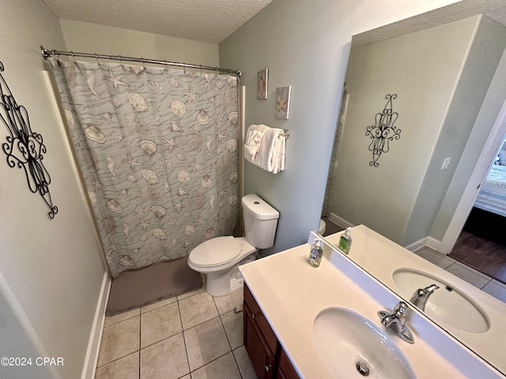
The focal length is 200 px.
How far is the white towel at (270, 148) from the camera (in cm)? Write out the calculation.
Edge pixels: (282, 129), (266, 171)
Actual span ≈ 30.5 cm
Apparent span = √((282 − 266)² + (171 − 129)²) = 45 px
Distance = focal length × actual span ÷ apparent span = 200 × 30.5 ÷ 45 = 135.6 cm
